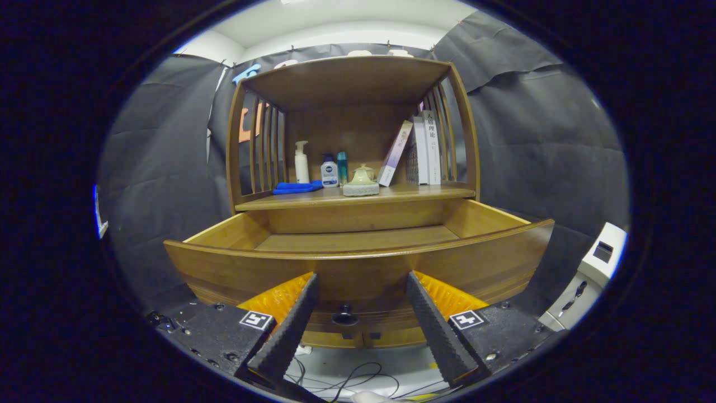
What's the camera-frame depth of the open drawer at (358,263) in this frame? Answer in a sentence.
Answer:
The camera is 141mm from the open drawer at (358,263).
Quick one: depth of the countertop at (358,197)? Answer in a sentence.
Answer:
The depth is 352mm.
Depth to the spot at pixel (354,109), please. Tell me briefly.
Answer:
640mm or so.
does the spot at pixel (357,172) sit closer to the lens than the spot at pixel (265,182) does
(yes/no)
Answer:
Yes.
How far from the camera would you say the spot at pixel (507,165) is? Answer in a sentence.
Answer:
I'd estimate 658mm.
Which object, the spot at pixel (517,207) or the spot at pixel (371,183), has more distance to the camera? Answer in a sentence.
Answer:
The spot at pixel (517,207) is the more distant one.
